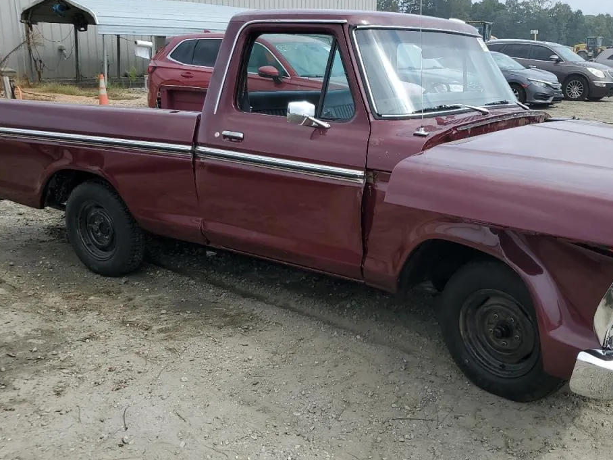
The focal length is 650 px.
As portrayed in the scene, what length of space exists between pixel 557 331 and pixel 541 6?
446 inches

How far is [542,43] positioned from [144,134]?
52.1 ft

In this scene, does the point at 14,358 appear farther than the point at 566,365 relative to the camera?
Yes

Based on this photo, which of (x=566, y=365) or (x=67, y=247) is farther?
(x=67, y=247)

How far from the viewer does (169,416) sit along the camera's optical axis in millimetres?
3201

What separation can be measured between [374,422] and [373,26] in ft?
7.18

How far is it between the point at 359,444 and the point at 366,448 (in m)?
0.05

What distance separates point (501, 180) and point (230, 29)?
219 centimetres

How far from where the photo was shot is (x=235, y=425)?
312cm

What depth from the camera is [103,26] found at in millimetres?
16238

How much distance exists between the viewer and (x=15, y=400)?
3351 mm

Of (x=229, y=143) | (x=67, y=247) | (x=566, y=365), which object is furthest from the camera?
(x=67, y=247)

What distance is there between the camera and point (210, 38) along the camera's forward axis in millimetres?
9850

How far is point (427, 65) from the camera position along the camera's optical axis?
12.7ft

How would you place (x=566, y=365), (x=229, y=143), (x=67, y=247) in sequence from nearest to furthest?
(x=566, y=365), (x=229, y=143), (x=67, y=247)

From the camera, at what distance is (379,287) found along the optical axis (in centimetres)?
362

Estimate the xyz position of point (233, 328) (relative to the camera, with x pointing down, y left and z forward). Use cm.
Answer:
(62, 45, 408)

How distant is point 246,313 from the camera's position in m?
4.28

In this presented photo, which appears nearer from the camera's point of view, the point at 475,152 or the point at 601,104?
the point at 475,152

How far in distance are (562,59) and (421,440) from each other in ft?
53.5

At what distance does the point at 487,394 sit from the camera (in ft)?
10.9

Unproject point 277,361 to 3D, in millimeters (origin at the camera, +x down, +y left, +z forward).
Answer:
(744, 164, 3675)

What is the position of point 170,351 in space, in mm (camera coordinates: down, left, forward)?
(708, 791, 3826)
